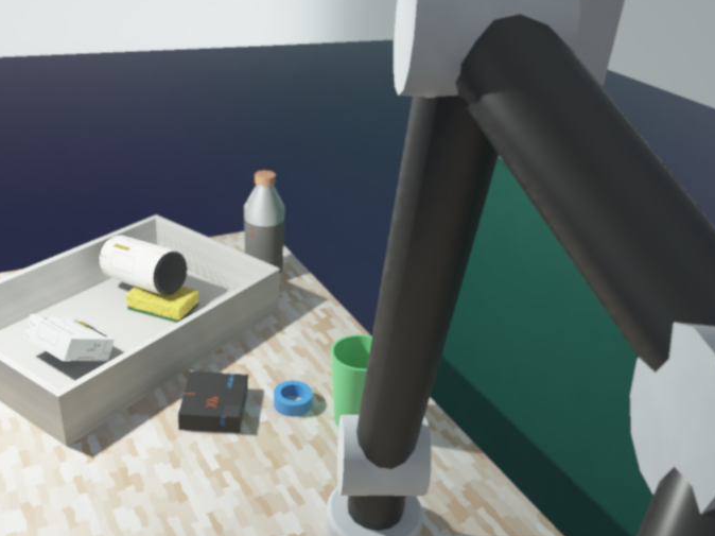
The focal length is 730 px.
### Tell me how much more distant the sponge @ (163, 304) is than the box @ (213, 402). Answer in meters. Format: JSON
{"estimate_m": 0.172}

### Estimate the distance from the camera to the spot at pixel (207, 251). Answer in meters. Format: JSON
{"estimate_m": 1.158}

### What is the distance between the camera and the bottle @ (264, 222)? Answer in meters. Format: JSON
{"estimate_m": 1.131}

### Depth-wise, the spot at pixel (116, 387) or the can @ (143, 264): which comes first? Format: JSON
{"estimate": "spot at pixel (116, 387)"}

